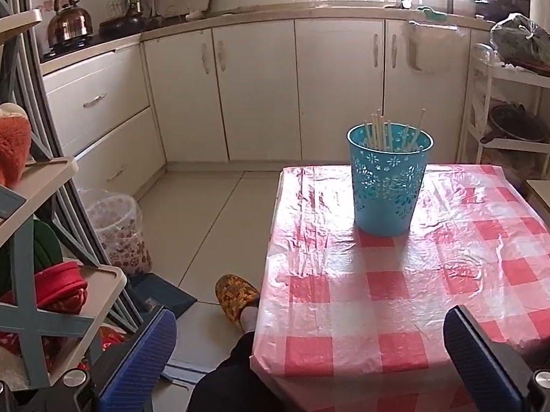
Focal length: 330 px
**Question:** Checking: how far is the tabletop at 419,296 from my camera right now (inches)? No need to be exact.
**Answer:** 17

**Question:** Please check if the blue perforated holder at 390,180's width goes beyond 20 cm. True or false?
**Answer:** False.

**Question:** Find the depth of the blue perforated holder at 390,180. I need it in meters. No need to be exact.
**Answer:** 0.48

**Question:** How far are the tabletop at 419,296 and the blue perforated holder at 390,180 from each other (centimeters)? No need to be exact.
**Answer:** 17

